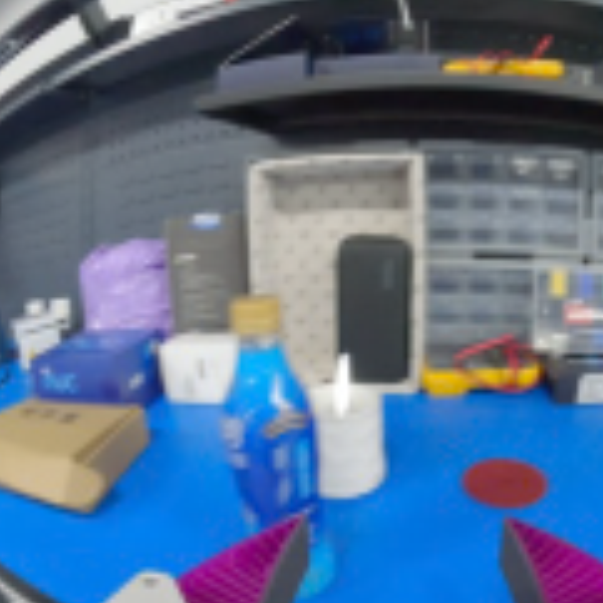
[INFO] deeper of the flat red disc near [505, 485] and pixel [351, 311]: Pixel [351, 311]
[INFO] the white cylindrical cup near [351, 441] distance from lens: 0.375m
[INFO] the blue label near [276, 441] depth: 0.245m
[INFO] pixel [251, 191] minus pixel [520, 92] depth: 0.157m
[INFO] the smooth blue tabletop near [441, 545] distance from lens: 0.317m
